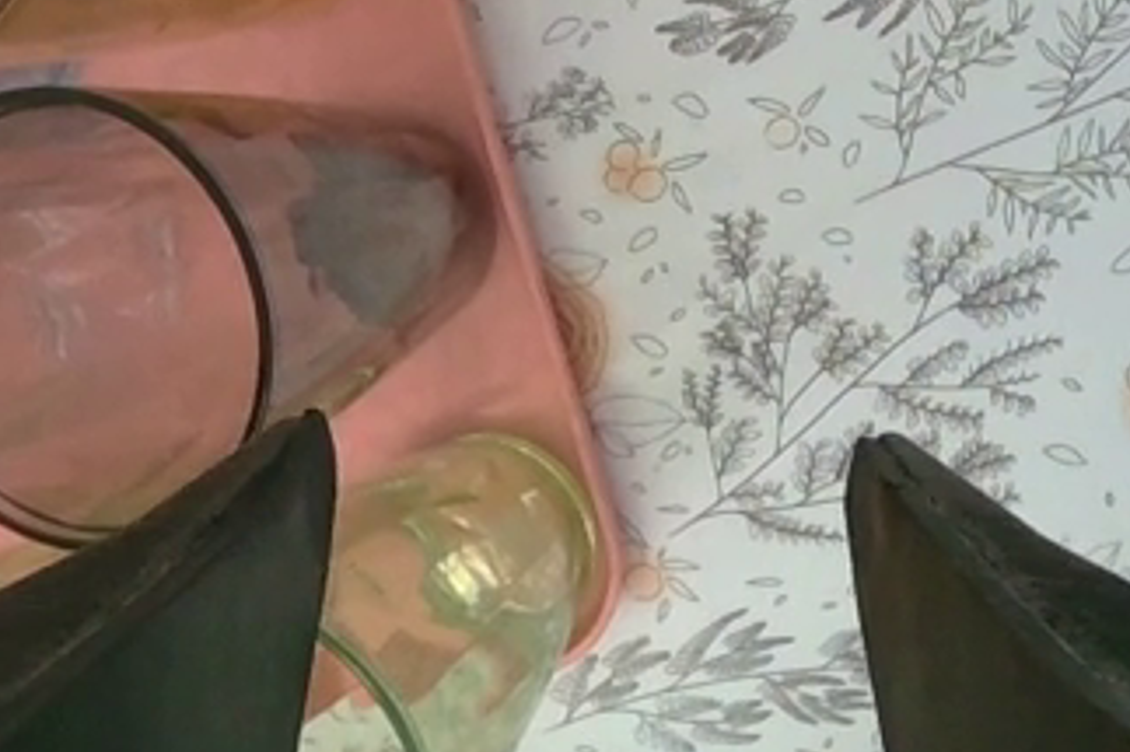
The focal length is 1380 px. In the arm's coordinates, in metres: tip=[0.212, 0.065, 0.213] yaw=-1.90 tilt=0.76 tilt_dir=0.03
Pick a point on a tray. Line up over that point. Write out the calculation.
Tray: at (393, 50)
Where the gripper would land: (857, 232)
Offset right in the image ≈ -0.120 m
Offset up in the image ≈ 0.043 m
Image right, in the arm's axes = (cos(yaw), sin(yaw)) = (cos(-1.90), sin(-1.90)) = (-0.323, -0.946)
Image up, in the arm's axes = (-sin(yaw), cos(yaw)) = (0.946, -0.323)
Move = offset right × image right + offset up × image up = -0.120 × (-0.323, -0.946) + 0.043 × (0.946, -0.323) = (0.079, 0.100) m
Goal = tip + move = (0.212, 0.065) + (0.079, 0.100) = (0.291, 0.165) m
Length of the move = √(0.079² + 0.100²) = 0.127 m
Lined up already (within 0.02 m)? 0.127 ≥ 0.02, so no
